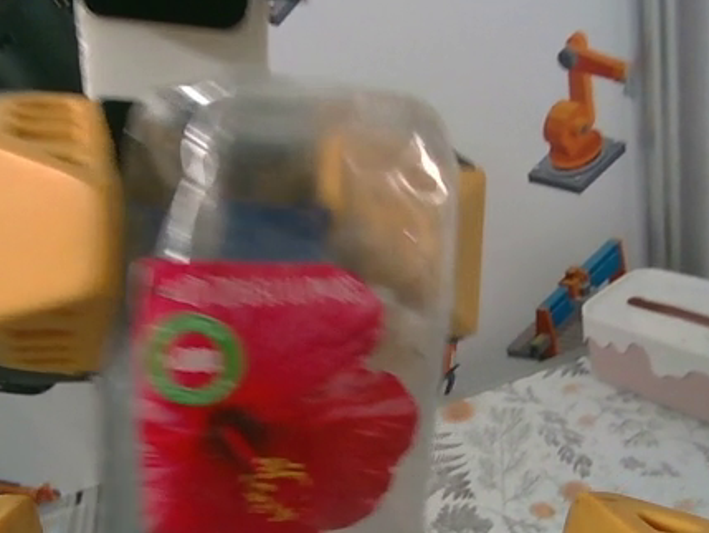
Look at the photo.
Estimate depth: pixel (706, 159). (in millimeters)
It's about 843 mm away.
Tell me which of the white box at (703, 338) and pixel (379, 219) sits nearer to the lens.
Pixel (379, 219), I think.
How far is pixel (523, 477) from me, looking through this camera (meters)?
Depth: 0.665 m.
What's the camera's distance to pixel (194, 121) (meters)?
I'd say 0.091 m.
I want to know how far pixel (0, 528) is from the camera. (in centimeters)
7.7 cm or so.
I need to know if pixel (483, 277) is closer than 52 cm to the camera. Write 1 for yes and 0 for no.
0
